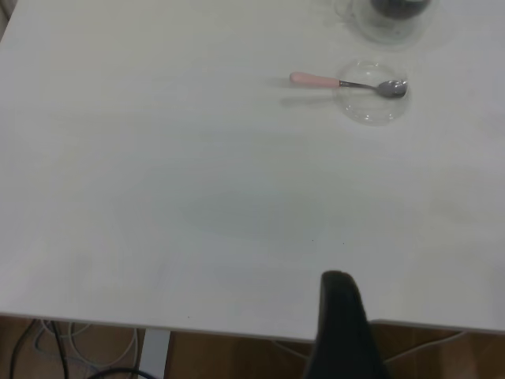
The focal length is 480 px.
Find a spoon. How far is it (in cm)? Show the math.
Location: (393, 88)
Endpoints: (290, 80), (406, 90)
Apparent size = √((406 − 290)² + (90 − 80)²) = 116 px
Actual size ≈ 13.7 cm
Depth = focal length × actual size / apparent size = 480 × 13.7 / 116 = 56.7 cm
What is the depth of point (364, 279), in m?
0.477
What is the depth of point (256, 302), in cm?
46.3
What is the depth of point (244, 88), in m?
0.567
